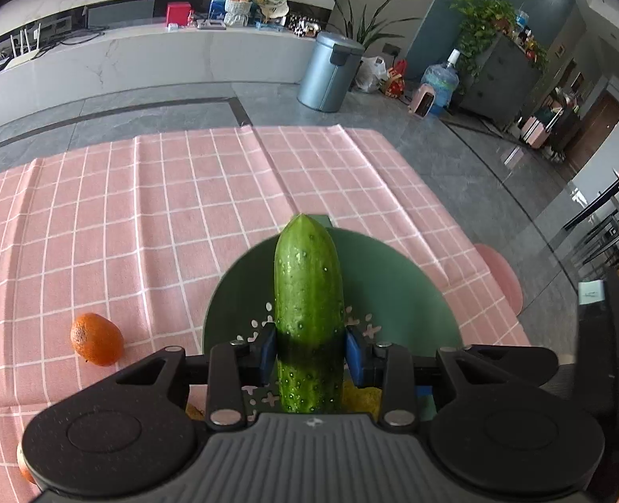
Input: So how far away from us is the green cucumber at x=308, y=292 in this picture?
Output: About 131 mm from the camera.
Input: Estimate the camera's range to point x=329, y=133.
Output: Estimated at 484 mm.
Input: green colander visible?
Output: Yes
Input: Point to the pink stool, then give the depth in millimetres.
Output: x=503, y=273, 686 mm
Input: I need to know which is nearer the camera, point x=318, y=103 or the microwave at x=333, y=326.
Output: I can't see the microwave here.
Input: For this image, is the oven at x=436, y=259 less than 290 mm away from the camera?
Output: I'd need a view that shows the oven, and this one doesn't.
